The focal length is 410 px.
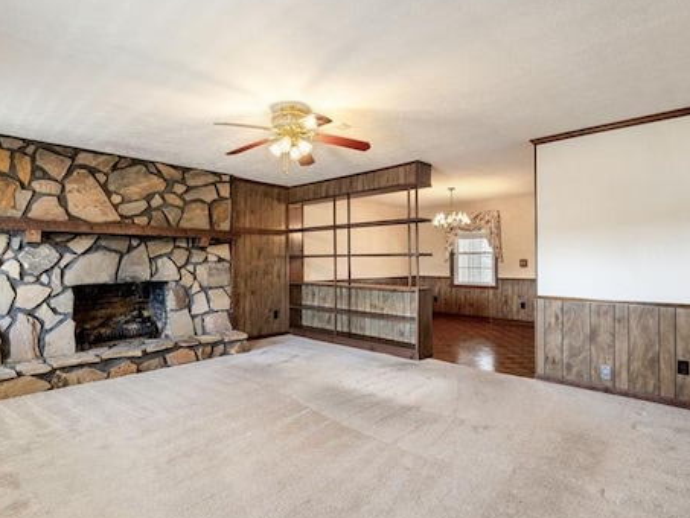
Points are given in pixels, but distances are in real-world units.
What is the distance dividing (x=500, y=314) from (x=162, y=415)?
743 centimetres

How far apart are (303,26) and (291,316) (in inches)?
220

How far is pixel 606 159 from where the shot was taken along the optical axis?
4.15m

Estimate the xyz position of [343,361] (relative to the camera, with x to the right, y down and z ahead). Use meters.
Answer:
(-0.03, 1.33, 5.25)

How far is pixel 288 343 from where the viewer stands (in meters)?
6.36

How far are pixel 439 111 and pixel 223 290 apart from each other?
4.01m

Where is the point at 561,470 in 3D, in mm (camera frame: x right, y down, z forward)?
(1327, 1302, 2532)

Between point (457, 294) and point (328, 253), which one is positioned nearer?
point (328, 253)

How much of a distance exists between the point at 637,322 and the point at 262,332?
5083 mm

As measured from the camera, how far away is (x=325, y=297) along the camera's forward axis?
7.00 metres

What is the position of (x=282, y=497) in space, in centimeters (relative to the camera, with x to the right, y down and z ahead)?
(-35, 131, 222)

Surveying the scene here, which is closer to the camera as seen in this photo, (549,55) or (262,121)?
(549,55)

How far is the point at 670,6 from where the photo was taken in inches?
87.2

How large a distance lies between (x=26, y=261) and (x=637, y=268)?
20.6ft

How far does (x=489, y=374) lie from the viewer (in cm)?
473

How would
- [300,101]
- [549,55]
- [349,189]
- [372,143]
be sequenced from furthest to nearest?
[349,189], [372,143], [300,101], [549,55]

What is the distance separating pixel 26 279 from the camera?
14.4 ft

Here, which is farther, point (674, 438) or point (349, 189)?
point (349, 189)

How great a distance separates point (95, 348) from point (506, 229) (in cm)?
786

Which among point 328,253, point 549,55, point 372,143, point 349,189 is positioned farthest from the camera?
point 328,253

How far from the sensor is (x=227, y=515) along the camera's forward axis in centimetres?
207

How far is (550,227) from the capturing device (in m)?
4.52

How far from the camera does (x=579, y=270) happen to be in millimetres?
4331
